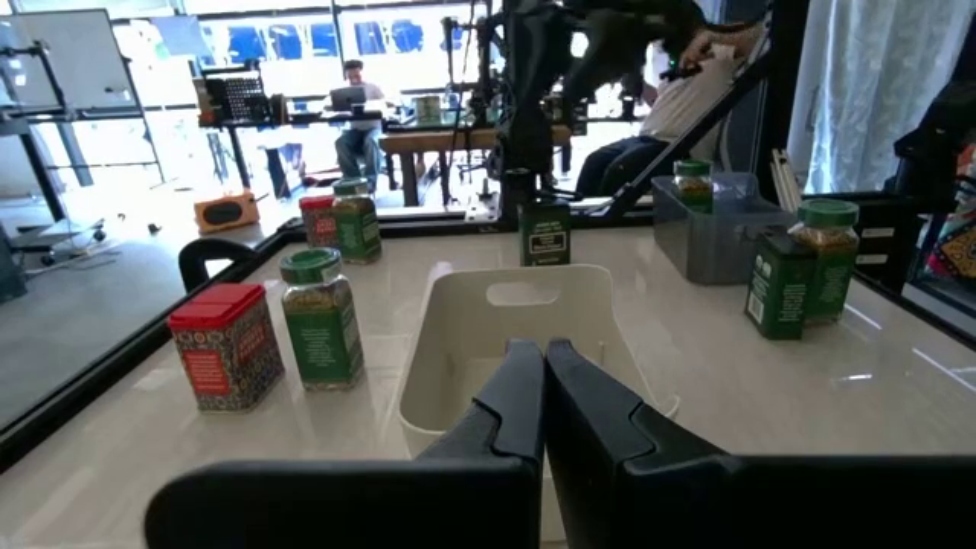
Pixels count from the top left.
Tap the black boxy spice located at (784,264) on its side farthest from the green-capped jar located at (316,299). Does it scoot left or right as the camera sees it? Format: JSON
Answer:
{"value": "left"}
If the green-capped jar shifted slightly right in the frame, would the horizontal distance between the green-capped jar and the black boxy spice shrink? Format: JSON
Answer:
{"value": "yes"}
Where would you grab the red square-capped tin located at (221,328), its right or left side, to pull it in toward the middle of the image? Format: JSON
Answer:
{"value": "right"}
